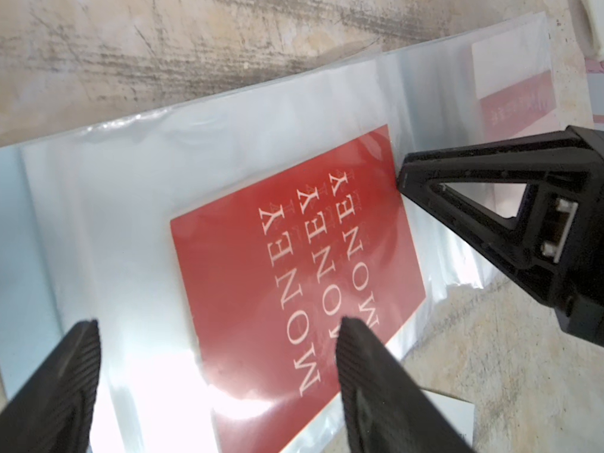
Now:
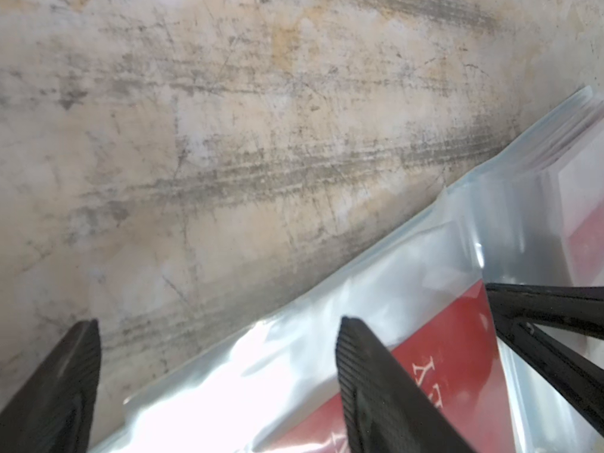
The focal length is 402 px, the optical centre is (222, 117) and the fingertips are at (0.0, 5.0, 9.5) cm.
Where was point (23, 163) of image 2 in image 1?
out of view
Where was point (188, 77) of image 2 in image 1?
out of view
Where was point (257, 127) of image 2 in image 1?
out of view
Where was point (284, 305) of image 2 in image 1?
[234, 89]
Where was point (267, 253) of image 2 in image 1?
[222, 43]
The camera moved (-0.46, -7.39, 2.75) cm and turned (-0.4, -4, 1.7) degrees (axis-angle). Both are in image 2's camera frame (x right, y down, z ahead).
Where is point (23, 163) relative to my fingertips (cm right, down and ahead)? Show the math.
Match in image 1: out of view, so can't triangulate
Estimated depth ≈ 10.0 cm
Right of the camera = (x - centre x) * depth / focal length = (23 - 222) * 10.0 / 402 = -5.0 cm
Down from the camera = (y - centre y) * depth / focal length = (163 - 117) * 10.0 / 402 = 1.1 cm
Offset = (right, down, depth) - fingertips = (-5.0, 1.1, 10.0) - (0.0, 5.0, 9.5) = (-5.0, -3.9, 0.5) cm
Would closing now pinch that exact spot? no
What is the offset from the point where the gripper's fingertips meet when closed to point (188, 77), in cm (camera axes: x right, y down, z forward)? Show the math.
Match in image 1: out of view, so can't triangulate
Estimated depth ≈ 12.9 cm
Right of the camera = (x - centre x) * depth / focal length = (188 - 222) * 12.9 / 402 = -1.1 cm
Down from the camera = (y - centre y) * depth / focal length = (77 - 117) * 12.9 / 402 = -1.3 cm
Offset = (right, down, depth) - fingertips = (-1.1, -1.3, 12.9) - (0.0, 5.0, 9.5) = (-1.1, -6.3, 3.4) cm
Would closing now pinch that exact spot? no
